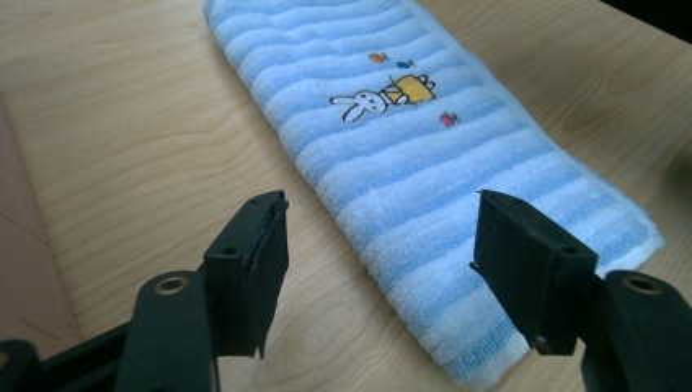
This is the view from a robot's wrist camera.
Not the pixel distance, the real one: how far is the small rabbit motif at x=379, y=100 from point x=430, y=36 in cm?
7.0
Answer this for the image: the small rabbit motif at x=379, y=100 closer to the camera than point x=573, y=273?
No.
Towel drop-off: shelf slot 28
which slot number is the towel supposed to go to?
Slot 28
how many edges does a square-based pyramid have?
8 edges
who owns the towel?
Can't tell from the photo.
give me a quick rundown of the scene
A folded light-blue striped towel with a small embroidered rabbit lies on a light wood-grain surface. Two black gripper fingers reach in from the bottom of the view, one on each side. A pinkish surface shows along the left edge.
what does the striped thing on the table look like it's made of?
It looks like soft terry cloth.
